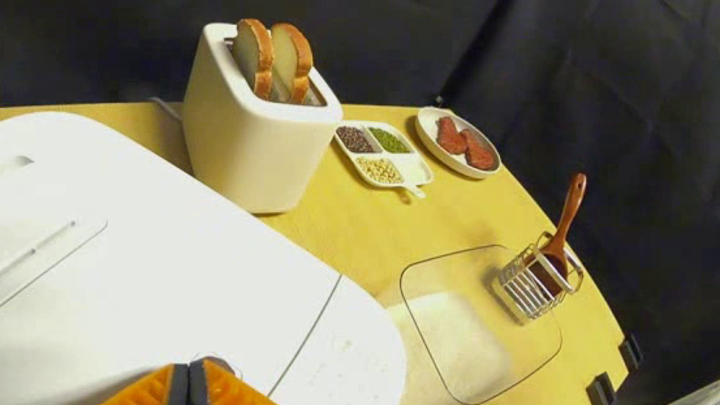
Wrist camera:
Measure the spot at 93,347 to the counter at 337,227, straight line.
Around 40.8 cm
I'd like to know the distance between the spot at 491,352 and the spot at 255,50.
Around 50.4 cm
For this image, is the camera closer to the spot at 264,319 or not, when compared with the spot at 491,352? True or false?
True
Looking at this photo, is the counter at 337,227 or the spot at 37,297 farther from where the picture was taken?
The counter at 337,227
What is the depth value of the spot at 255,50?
Around 37.3 cm
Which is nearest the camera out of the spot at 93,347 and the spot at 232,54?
The spot at 93,347
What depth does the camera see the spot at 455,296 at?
Around 54.9 cm
